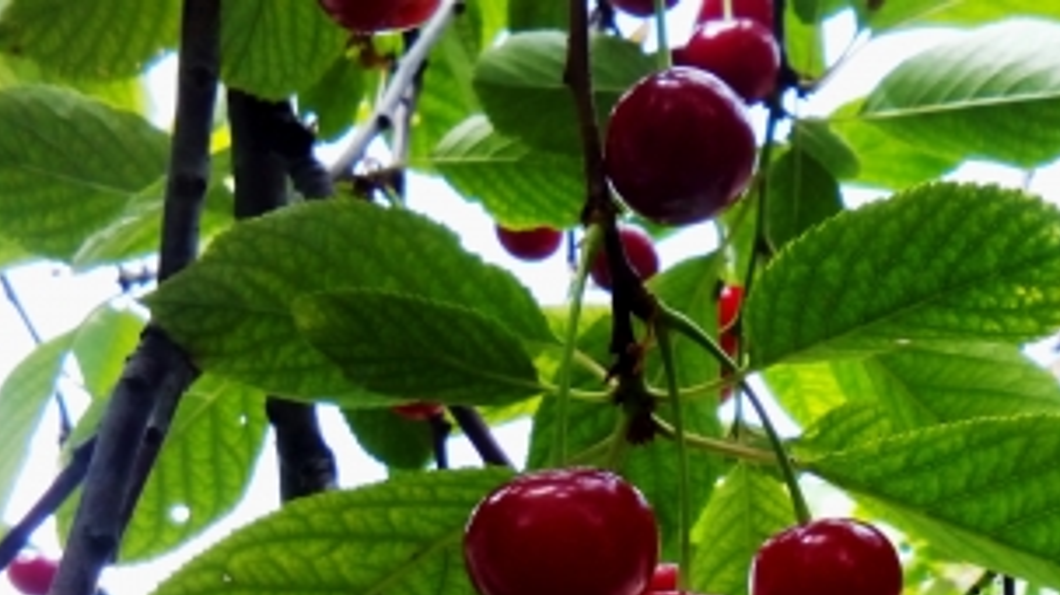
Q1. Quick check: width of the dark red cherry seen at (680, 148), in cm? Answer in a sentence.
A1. The dark red cherry seen at (680, 148) is approximately 1.9 cm in width.

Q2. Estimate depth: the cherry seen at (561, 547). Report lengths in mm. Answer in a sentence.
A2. Looking through the camera, the cherry seen at (561, 547) is about 272 mm away.

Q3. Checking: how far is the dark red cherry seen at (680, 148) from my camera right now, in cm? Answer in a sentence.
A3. In camera coordinates, the dark red cherry seen at (680, 148) has a depth of 29.7 cm.

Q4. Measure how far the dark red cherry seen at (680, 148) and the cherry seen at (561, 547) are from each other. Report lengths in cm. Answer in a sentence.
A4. A string stretched from the dark red cherry seen at (680, 148) to the cherry seen at (561, 547) would measure 5.5 cm.

